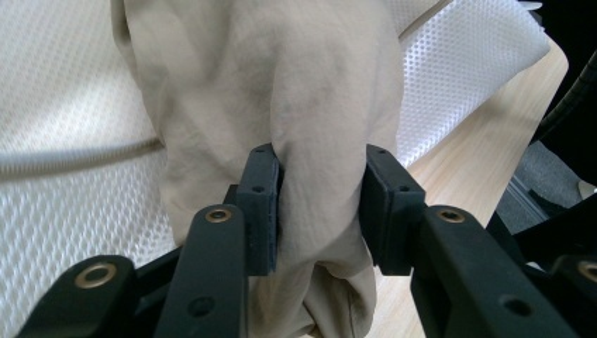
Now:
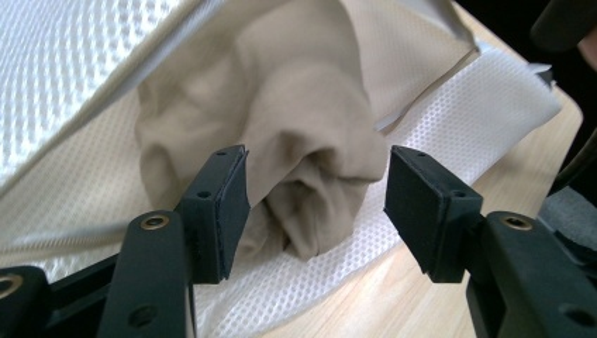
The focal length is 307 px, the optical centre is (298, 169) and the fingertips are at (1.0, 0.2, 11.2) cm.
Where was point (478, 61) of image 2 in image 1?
out of view
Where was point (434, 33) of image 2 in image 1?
out of view
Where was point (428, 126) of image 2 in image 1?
[412, 65]
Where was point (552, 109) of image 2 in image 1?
[541, 49]
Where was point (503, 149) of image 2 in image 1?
[489, 91]
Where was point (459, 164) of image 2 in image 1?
[444, 105]
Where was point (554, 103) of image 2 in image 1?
[543, 43]
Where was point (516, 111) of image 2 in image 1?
[504, 51]
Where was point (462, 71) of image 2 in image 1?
[451, 4]
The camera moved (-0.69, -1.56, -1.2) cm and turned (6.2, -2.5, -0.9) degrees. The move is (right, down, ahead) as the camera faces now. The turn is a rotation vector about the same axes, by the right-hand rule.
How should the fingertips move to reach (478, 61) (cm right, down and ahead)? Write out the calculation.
In image 1: out of view, so can't triangulate
Depth ≈ 23.1 cm
Right of the camera ≈ 13.7 cm
Down from the camera ≈ -8.2 cm
From the fingertips = (right, down, depth) − fingertips = (13.7, -8.2, 23.1) − (1.0, 0.2, 11.2) = (12.7, -8.4, 11.9) cm
Between the fingers? no
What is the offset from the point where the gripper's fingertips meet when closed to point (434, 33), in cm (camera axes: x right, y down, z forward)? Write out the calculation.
In image 1: out of view, so can't triangulate
Depth ≈ 29.8 cm
Right of the camera ≈ 13.3 cm
Down from the camera ≈ -13.4 cm
From the fingertips = (right, down, depth) − fingertips = (13.3, -13.4, 29.8) − (1.0, 0.2, 11.2) = (12.3, -13.6, 18.6) cm
Between the fingers? no
